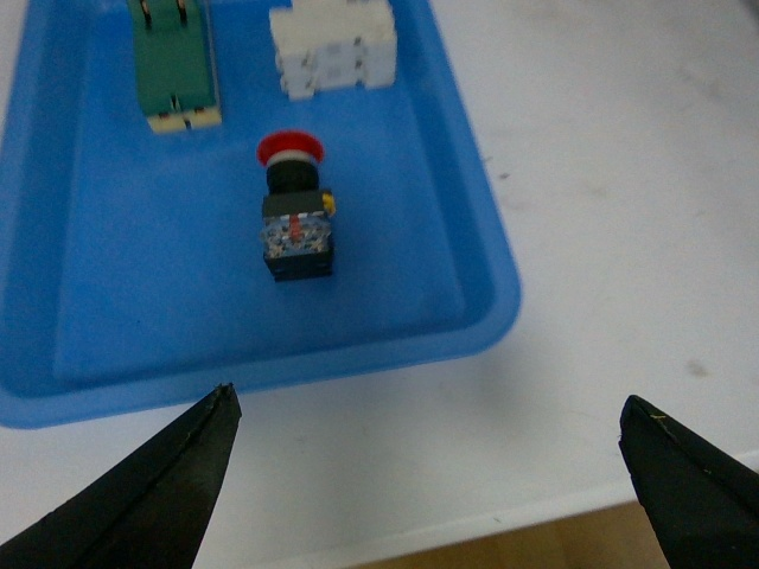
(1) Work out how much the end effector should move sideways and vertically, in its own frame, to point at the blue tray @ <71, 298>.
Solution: left 18.8 centimetres, down 7.1 centimetres
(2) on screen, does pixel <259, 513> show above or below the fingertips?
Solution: below
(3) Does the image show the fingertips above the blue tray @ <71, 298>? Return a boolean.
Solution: false
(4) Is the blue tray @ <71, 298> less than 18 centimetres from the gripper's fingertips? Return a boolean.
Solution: false
